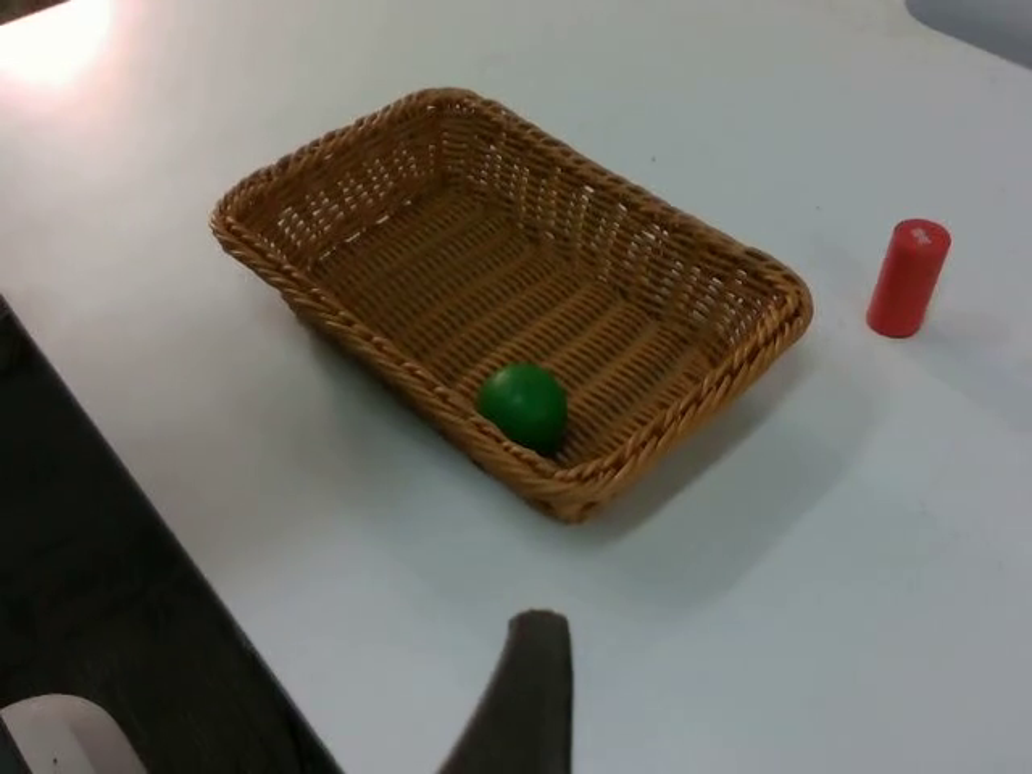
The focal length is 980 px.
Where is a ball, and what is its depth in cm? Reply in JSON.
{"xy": [524, 405], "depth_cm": 45.3}
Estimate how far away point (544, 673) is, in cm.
9.9
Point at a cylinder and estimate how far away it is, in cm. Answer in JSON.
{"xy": [907, 279], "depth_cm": 51.5}
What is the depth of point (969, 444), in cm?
49.4
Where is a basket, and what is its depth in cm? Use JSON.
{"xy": [637, 200], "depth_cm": 53.6}
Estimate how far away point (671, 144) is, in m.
0.677
